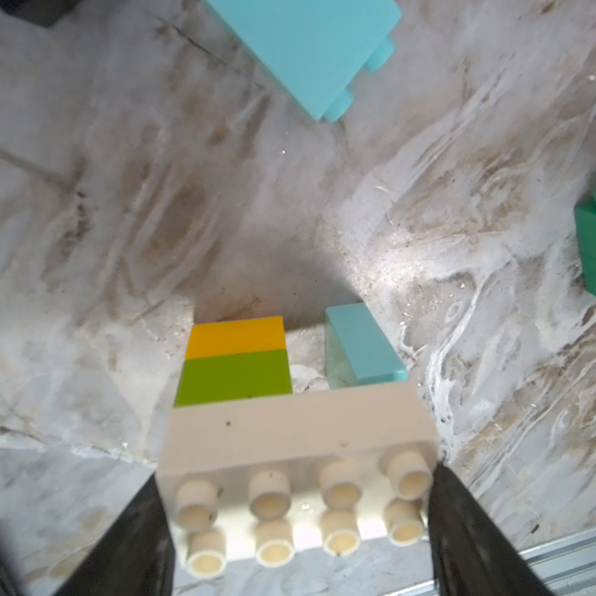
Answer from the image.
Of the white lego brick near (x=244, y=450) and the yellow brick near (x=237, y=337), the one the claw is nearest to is the white lego brick.
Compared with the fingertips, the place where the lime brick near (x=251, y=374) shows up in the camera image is higher.
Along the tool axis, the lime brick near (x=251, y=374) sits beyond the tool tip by 2.0 cm.
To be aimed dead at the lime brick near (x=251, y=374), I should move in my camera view up.
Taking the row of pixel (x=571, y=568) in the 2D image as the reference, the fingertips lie above it.
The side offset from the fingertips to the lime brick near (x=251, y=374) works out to 1.5 cm left.
